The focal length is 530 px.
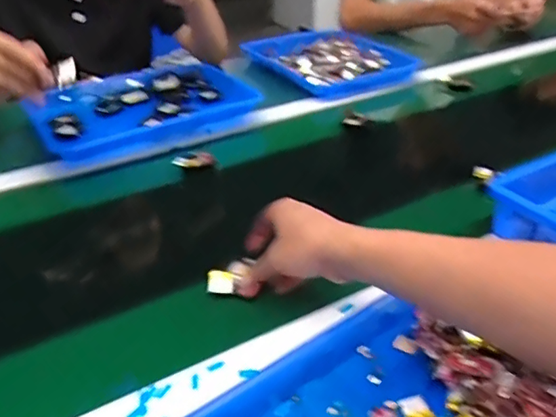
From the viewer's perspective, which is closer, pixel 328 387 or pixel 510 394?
pixel 510 394

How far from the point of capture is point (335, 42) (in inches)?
42.73

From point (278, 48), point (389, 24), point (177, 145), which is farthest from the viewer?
point (389, 24)

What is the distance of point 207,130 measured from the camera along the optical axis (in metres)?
0.803

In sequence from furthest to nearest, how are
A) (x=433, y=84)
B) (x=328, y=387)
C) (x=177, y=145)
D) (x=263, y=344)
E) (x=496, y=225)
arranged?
1. (x=433, y=84)
2. (x=177, y=145)
3. (x=496, y=225)
4. (x=263, y=344)
5. (x=328, y=387)

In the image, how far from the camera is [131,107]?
843 mm

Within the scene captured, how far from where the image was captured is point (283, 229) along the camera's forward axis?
0.458 meters

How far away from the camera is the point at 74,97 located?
2.778ft

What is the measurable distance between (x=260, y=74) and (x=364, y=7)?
319mm

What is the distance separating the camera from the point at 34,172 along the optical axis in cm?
69.8

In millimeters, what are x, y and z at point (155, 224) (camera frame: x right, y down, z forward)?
(-277, 36, 1193)

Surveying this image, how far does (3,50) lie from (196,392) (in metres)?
0.457

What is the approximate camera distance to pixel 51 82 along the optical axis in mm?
622

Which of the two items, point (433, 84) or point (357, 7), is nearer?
point (433, 84)

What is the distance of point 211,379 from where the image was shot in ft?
1.397

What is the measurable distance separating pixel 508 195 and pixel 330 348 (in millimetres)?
241

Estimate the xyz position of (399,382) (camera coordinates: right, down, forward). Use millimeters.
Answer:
(95, 137, 416)

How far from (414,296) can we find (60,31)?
2.851 feet

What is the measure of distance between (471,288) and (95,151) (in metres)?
0.547

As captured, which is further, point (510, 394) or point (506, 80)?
point (506, 80)

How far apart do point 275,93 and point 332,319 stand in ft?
2.348

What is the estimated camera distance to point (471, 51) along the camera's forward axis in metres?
1.218

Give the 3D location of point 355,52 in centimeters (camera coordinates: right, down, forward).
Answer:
(15.4, -30.9, 104.5)
